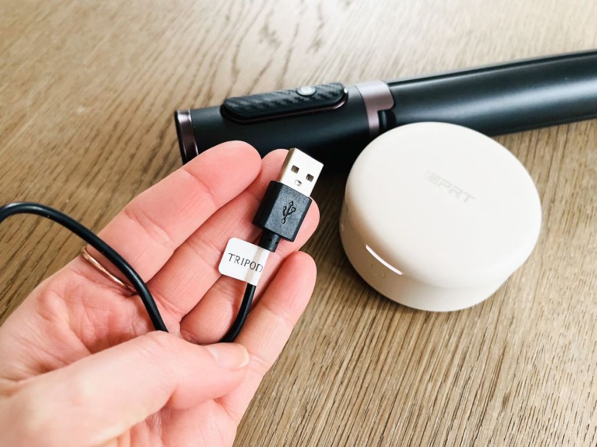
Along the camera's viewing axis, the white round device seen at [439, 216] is 0.247 m out.
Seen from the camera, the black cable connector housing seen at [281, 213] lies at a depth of 0.238 m.
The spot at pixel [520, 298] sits 0.260 m from the camera.
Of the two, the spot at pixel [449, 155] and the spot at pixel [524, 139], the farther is the spot at pixel [524, 139].
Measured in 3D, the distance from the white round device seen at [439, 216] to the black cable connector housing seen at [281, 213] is 0.057 m.
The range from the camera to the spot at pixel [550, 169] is 0.297 m.
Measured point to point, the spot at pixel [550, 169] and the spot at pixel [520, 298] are 0.068 m apart.
